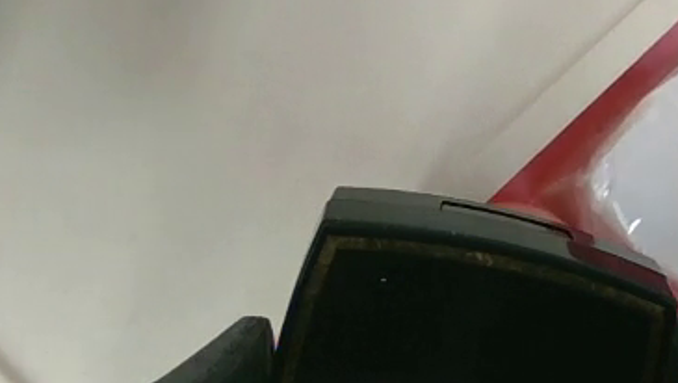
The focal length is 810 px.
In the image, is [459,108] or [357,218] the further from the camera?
[459,108]

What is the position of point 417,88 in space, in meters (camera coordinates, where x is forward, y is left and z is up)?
(0.193, -0.019, 0.024)

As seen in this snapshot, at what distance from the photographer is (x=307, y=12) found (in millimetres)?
196

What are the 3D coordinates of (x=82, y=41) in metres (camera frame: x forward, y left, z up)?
(0.198, 0.057, 0.034)

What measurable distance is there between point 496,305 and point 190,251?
0.295 feet

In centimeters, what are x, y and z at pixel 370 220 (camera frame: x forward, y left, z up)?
(12.4, -0.5, -0.4)

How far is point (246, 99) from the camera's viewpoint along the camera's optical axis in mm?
195

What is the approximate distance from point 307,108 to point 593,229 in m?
0.09

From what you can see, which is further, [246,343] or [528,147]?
[528,147]

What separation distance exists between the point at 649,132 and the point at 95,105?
0.14 metres

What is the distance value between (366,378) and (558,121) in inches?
3.55

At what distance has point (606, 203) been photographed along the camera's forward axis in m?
0.21

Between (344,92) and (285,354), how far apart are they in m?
0.08

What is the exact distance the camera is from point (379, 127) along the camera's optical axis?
0.19 m

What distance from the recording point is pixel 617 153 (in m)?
0.21

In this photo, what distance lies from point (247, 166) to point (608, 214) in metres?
0.10

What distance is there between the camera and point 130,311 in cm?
19.0

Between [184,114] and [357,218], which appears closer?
[357,218]

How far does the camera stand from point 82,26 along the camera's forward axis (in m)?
0.20

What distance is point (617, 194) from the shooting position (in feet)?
0.69

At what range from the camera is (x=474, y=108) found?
7.52 inches
